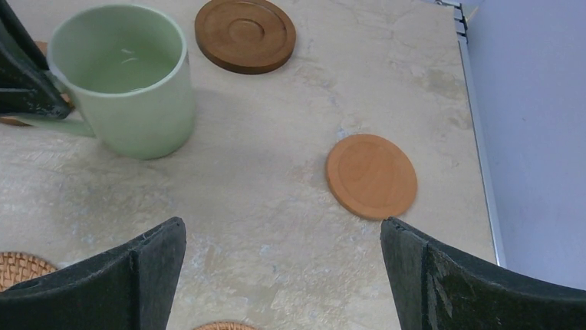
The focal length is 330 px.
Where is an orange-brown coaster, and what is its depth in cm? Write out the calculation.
Position in the image: (369, 168)
Endpoints: (337, 143), (404, 210)
Span in pixels = √((404 − 337)² + (210 − 143)²) = 95 px
Real span ≈ 8.9 cm
Depth = focal length × real span ÷ span in pixels = 330 × 8.9 ÷ 95 = 30.9 cm
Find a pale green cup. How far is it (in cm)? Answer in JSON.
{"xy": [118, 63], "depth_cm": 26.3}
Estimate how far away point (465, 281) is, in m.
0.081
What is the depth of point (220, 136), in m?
0.310
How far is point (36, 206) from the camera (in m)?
0.254
